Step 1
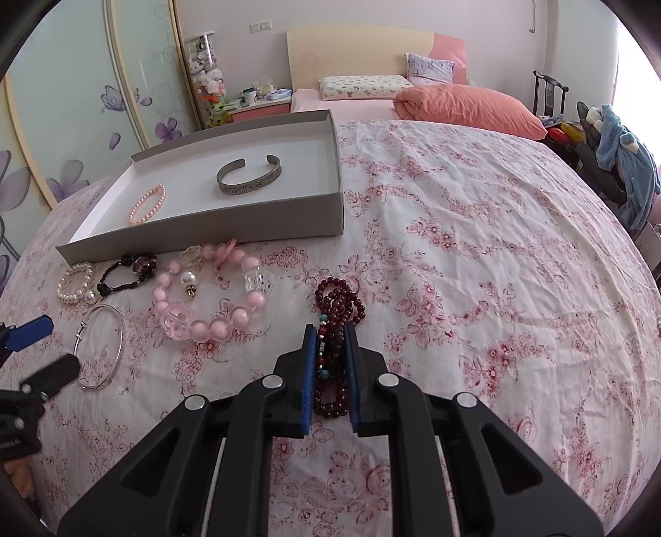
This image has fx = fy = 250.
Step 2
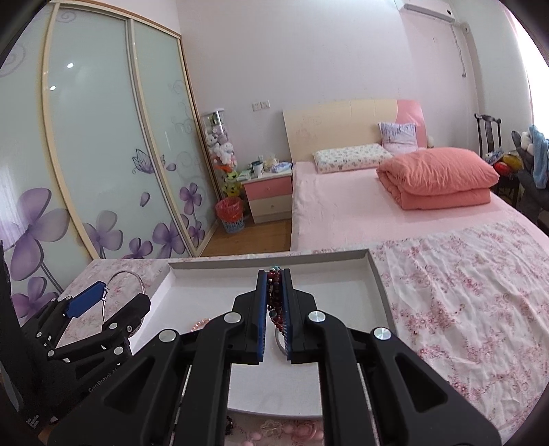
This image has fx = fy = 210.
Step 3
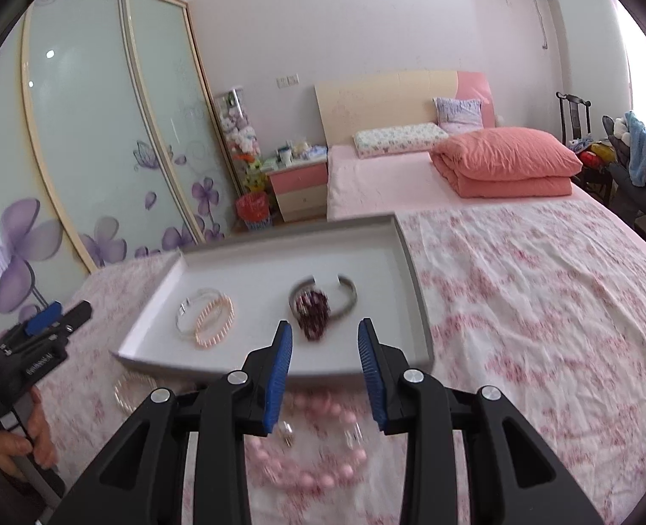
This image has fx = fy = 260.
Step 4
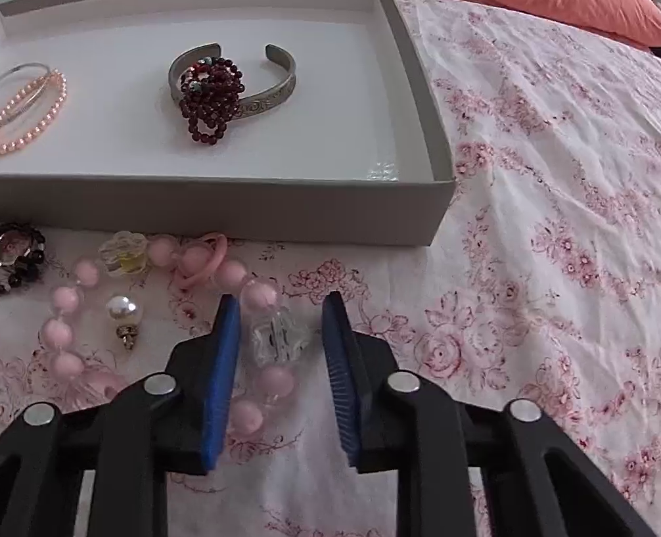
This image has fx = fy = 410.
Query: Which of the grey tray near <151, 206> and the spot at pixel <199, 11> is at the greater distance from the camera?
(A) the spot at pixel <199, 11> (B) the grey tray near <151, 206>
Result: (A)
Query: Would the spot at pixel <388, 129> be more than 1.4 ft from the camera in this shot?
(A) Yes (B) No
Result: (B)
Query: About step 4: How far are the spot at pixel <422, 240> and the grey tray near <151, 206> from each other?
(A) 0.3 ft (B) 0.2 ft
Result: (A)
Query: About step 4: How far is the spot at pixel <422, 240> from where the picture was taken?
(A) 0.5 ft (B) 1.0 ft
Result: (A)
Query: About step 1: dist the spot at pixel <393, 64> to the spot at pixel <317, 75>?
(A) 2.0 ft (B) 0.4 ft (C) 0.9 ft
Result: (A)
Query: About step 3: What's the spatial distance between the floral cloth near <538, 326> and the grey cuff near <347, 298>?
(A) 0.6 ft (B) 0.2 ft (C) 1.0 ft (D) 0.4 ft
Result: (A)
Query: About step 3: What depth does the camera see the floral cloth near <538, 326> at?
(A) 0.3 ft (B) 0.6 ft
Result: (B)
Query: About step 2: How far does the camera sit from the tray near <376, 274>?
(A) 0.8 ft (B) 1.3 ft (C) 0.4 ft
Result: (A)
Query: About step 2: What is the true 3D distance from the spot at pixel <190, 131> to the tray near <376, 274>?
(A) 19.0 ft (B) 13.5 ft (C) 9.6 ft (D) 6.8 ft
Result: (D)
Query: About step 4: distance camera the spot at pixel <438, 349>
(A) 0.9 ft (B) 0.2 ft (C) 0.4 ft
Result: (C)
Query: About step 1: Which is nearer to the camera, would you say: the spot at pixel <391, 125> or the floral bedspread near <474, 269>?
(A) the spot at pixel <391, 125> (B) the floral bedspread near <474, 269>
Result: (B)
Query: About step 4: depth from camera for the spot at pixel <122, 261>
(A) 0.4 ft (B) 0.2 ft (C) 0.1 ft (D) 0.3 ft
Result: (A)
